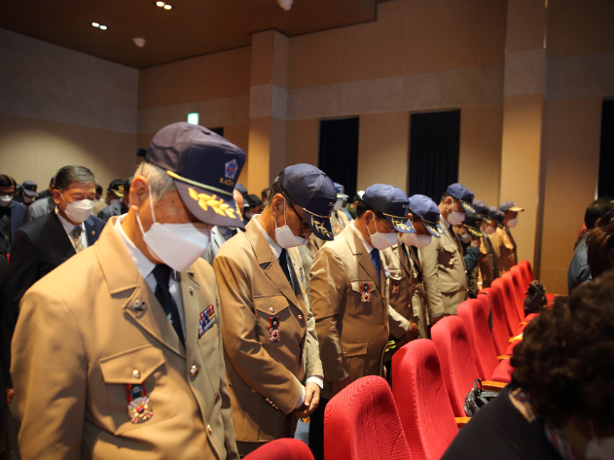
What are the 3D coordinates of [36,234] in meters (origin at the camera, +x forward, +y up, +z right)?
(2.44, -0.03, -1.56)

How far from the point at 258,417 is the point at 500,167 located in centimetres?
710

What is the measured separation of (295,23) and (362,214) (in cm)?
749

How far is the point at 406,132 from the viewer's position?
8.49m

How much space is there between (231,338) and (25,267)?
4.87ft

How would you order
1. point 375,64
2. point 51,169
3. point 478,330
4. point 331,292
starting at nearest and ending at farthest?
point 331,292 < point 478,330 < point 375,64 < point 51,169

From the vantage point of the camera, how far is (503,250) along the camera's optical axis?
20.5 feet

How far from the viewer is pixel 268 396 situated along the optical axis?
1.69 meters

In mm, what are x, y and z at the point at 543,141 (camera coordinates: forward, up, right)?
(7302, 1499, 4004)

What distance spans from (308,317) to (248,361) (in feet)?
1.65

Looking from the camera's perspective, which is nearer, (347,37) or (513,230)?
(513,230)

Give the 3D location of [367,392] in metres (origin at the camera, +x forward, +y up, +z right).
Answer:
(1.39, -0.53, 0.20)

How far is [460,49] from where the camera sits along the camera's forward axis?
789cm

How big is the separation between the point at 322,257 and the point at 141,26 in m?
8.94

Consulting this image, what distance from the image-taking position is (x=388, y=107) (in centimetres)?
864

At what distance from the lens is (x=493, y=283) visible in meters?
3.97

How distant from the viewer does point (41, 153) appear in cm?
1011

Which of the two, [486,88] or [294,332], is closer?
[294,332]

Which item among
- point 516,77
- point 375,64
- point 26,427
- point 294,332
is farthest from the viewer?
point 375,64

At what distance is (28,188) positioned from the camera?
7603 mm

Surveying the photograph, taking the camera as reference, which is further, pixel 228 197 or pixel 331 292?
pixel 331 292

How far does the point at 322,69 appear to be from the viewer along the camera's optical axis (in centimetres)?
925

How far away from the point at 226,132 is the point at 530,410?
10549 mm
